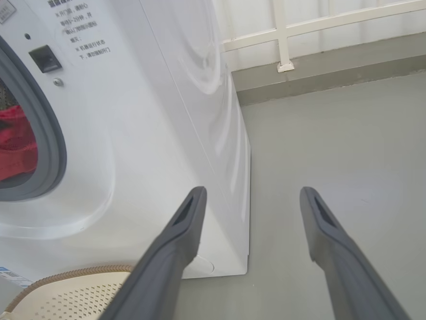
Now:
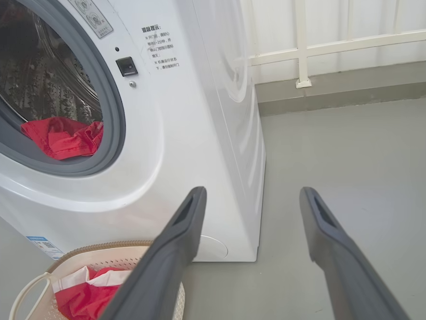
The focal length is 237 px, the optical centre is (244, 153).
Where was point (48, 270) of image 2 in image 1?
[8, 309]
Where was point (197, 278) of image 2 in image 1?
[183, 297]
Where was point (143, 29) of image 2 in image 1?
[50, 3]
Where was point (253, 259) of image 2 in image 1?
[243, 271]
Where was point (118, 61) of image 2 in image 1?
[32, 53]
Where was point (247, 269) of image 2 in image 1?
[237, 281]
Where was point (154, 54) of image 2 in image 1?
[73, 38]
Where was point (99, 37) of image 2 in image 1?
[1, 22]
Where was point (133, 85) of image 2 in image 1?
[59, 83]
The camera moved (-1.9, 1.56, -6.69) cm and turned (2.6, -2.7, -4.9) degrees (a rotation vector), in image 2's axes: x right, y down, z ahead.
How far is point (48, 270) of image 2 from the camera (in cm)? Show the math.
In image 1: (8, 309)
Lens distortion: too large to triangulate
Estimated depth ≈ 45.3 cm
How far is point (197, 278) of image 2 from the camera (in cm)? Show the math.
In image 1: (183, 297)
Lens distortion: small
With the camera's turn undone = (183, 297) rotated by (-2.6, 2.7, 4.9) degrees = (181, 305)
Shift in y = 305 - 278 = 27 px
Pixels from centre = 305 - 153 = 152 px
Depth = (focal length · move down - pixels from centre · move ahead) / shift = (237 · 1.56 - 152 · (-6.69)) / 27 = (369.72 - (-1016.88)) / 27 = 1386.6 / 27 = 51.4 cm
